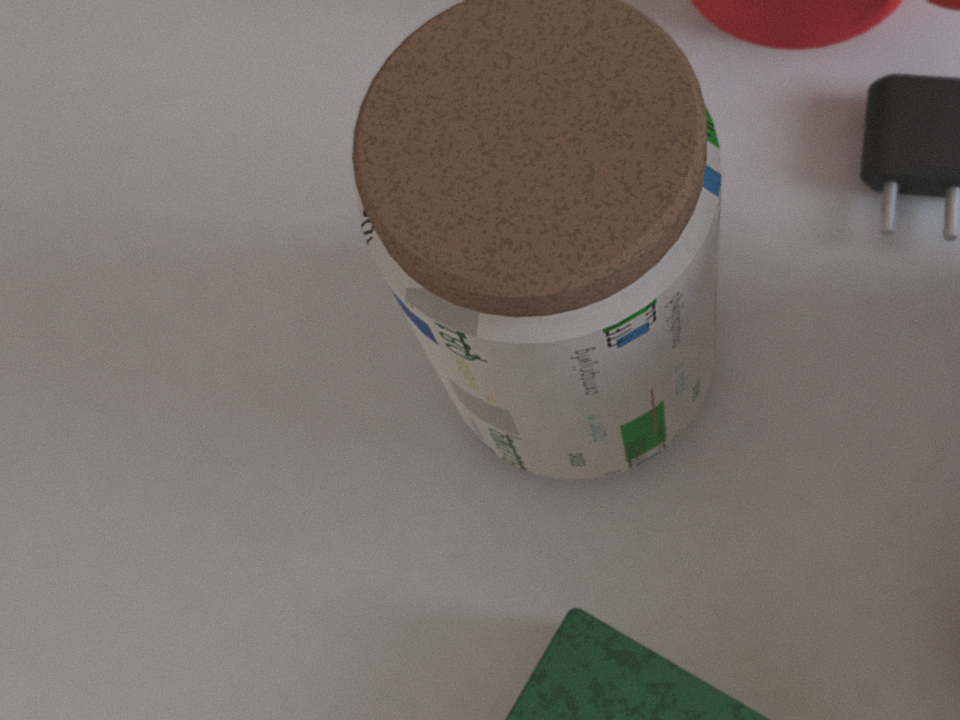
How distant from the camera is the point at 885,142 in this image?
392 millimetres

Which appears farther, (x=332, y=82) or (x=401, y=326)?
(x=332, y=82)

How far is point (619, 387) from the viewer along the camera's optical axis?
0.312 metres

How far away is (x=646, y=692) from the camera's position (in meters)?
0.328

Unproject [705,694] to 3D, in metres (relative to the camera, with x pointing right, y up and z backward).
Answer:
(0.059, -0.087, -0.325)

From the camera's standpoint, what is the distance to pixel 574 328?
27.4cm

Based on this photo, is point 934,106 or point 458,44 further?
point 934,106

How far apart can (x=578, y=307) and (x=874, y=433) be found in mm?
151

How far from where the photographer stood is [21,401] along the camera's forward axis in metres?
0.429

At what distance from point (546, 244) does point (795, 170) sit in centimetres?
18.1

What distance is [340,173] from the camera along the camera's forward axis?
0.441 m

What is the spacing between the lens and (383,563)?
1.273ft

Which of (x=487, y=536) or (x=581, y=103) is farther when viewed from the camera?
(x=487, y=536)

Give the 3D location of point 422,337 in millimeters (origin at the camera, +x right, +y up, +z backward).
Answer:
(-14, 6, -312)

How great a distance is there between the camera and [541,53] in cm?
27.8

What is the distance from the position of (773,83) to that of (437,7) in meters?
0.126

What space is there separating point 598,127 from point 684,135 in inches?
0.73

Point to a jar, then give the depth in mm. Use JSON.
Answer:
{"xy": [549, 224], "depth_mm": 263}
